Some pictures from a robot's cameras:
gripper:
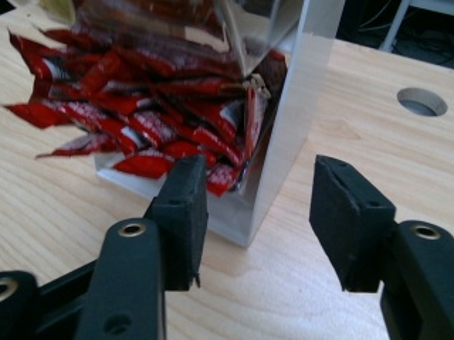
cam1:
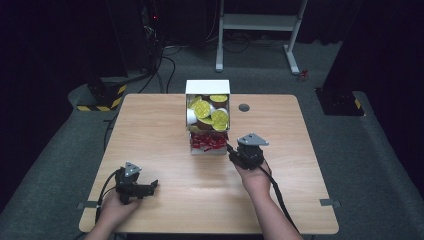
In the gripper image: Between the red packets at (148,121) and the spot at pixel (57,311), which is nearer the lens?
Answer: The spot at pixel (57,311).
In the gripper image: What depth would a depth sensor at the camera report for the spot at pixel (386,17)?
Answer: 64.9 inches.
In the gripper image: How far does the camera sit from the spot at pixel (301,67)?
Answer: 5.9 inches.
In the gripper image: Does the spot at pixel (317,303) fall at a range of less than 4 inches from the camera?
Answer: No.
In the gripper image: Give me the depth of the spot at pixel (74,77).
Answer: 6.3 inches.
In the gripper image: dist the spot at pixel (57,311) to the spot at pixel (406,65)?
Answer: 16.5 inches.
